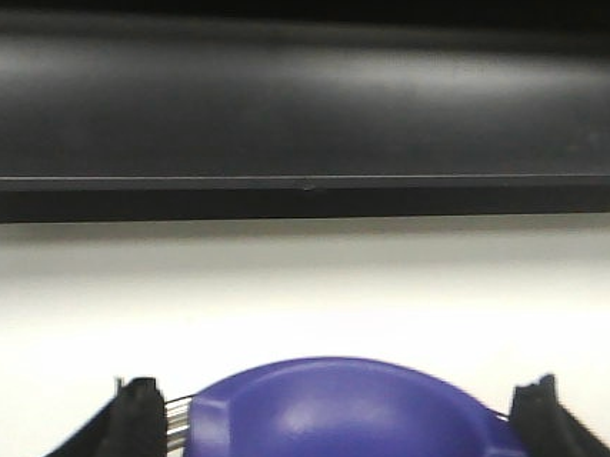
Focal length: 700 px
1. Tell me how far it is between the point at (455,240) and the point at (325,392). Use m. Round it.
0.34 meters
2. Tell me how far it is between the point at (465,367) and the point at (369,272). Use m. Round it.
0.09 meters
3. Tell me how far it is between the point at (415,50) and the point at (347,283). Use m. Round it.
0.15 meters
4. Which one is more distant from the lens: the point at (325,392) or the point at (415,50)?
The point at (415,50)
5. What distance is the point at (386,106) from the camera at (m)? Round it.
0.39 meters
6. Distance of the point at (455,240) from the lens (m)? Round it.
0.45 meters
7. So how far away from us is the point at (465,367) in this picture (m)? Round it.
0.46 meters
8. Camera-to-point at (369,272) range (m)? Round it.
0.44 meters
